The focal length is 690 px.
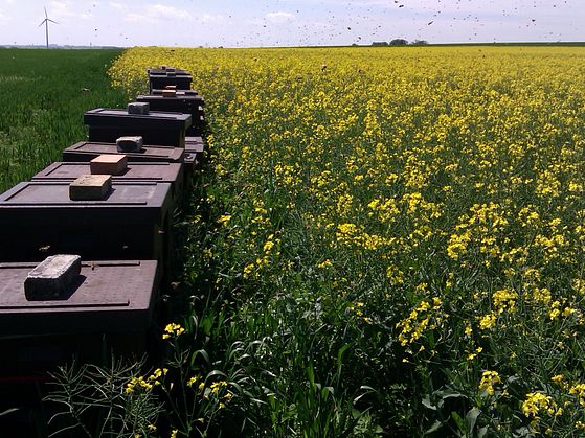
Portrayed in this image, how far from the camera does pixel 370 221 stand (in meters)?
4.44

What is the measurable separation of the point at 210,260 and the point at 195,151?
2.60 m

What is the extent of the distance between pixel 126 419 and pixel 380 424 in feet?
4.11

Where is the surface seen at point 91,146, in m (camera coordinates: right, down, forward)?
(-1.59, -0.57, 5.46)

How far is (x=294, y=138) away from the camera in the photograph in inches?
310

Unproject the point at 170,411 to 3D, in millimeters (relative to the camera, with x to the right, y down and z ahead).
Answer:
(-566, 889, 3189)

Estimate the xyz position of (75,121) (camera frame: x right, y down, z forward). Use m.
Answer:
(-3.35, -1.50, 10.66)

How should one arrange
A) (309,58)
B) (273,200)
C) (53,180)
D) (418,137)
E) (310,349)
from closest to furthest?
(310,349), (53,180), (273,200), (418,137), (309,58)

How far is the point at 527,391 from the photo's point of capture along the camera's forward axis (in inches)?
111

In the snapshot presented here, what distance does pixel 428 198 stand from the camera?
5727 mm

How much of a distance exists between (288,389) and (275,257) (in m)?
1.23

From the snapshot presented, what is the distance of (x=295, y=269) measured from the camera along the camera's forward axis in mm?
4555

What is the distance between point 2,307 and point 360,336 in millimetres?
1630

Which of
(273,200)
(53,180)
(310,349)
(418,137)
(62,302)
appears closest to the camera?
(62,302)

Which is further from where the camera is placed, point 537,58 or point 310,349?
point 537,58

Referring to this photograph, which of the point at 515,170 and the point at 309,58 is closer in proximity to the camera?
the point at 515,170

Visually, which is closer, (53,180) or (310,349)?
(310,349)

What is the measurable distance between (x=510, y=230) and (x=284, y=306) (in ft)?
5.93

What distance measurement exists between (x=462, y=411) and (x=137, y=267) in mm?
1633

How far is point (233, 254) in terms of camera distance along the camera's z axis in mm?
4795

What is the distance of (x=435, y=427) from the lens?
9.56 ft

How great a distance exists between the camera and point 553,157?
758cm

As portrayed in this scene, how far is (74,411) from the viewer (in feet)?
9.02
